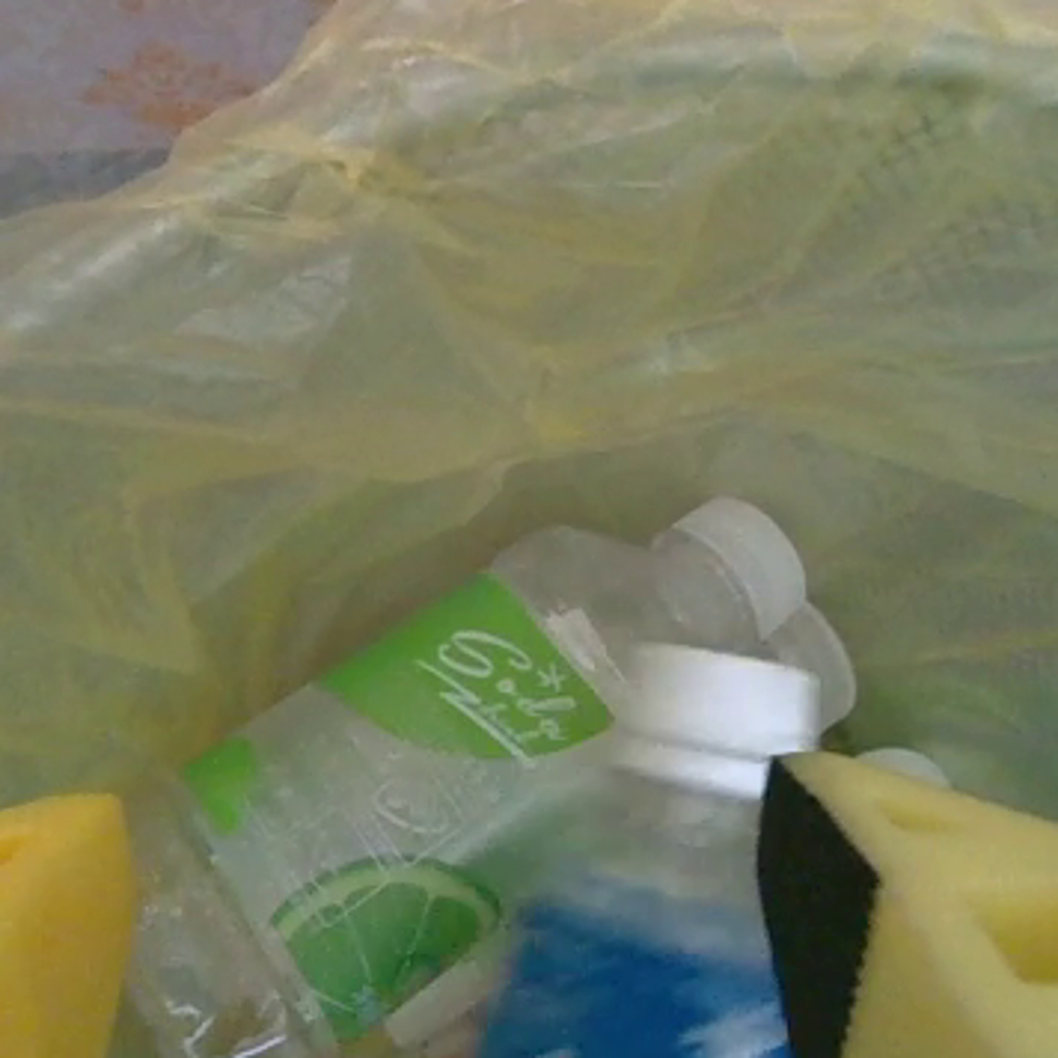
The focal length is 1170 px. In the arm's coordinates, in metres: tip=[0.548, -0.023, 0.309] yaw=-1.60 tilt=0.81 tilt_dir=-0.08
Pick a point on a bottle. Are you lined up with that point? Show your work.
Bottle: at (364, 830)
Spot straight below the gripper: (417, 823)
Gap right in the image ≈ -0.009 m
Gap up in the image ≈ -0.001 m
Image right, in the arm's axes = (cos(yaw), sin(yaw)) = (cos(-1.60), sin(-1.60)) = (-0.029, -1.000)
Image up, in the arm's axes = (-sin(yaw), cos(yaw)) = (1.000, -0.029)
Move = gap right * image right + gap up * image up = -0.009 * (-0.029, -1.000) + (-0.001) * (1.000, -0.029) = (-0.001, 0.009) m
New position = tip + move = (0.548, -0.023) + (-0.001, 0.009) = (0.547, -0.014) m
Distance to move = sqrt((-0.001)^2 + 0.009^2) = 0.009 m
Lined up (within 0.02 m)? 0.009 < 0.02, so yes
